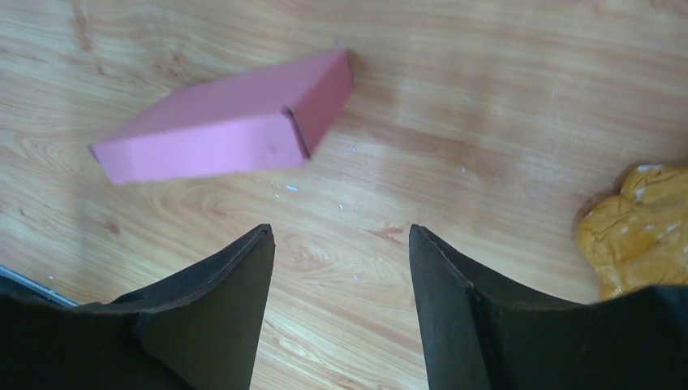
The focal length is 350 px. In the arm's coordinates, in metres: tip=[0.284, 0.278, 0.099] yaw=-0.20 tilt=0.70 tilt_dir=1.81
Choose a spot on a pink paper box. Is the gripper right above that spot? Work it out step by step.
Pink paper box: pixel (244, 122)
Going straight down, the gripper lands at: (376, 189)
Offset right in the image ≈ -0.036 m
Offset up in the image ≈ 0.048 m
Image right, in the arm's axes = (cos(yaw), sin(yaw)) = (cos(-0.20), sin(-0.20)) = (0.980, -0.199)
Image up, in the arm's axes = (-sin(yaw), cos(yaw)) = (0.199, 0.980)
Move = offset right × image right + offset up × image up = -0.036 × (0.980, -0.199) + 0.048 × (0.199, 0.980) = (-0.026, 0.054) m
Goal = tip + move = (0.284, 0.278) + (-0.026, 0.054) = (0.258, 0.332) m
Length of the move = √((-0.026)² + 0.054²) = 0.060 m
Lined up (within 0.02 m)? 0.060 ≥ 0.02, so no
